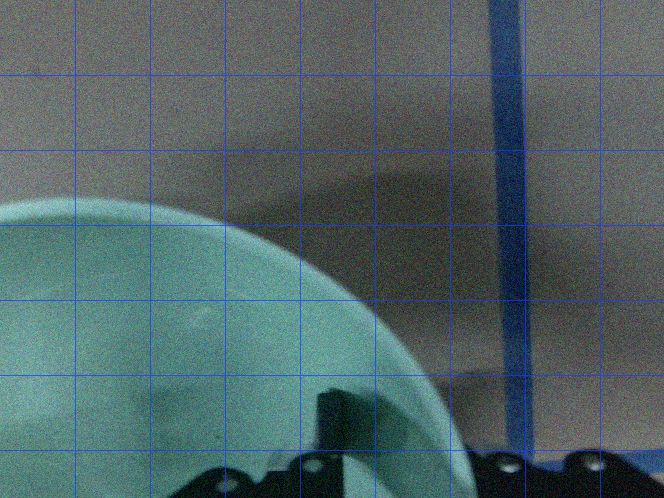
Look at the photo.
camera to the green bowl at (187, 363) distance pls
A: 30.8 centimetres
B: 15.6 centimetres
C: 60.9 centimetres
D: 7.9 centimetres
B: 15.6 centimetres
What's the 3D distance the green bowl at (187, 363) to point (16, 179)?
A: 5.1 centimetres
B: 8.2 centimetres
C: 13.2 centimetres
B: 8.2 centimetres
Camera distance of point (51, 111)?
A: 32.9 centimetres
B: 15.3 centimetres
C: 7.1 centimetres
B: 15.3 centimetres
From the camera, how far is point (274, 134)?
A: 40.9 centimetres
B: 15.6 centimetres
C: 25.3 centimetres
B: 15.6 centimetres
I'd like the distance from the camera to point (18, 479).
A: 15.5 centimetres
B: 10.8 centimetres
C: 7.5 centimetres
A: 15.5 centimetres
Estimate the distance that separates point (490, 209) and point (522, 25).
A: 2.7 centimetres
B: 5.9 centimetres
B: 5.9 centimetres
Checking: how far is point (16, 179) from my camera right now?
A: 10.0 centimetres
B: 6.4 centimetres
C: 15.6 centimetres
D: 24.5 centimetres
C: 15.6 centimetres
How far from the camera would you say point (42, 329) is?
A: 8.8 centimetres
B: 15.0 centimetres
B: 15.0 centimetres
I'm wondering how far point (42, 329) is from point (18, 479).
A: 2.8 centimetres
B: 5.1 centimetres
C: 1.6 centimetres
B: 5.1 centimetres
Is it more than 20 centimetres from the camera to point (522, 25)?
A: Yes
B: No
B: No
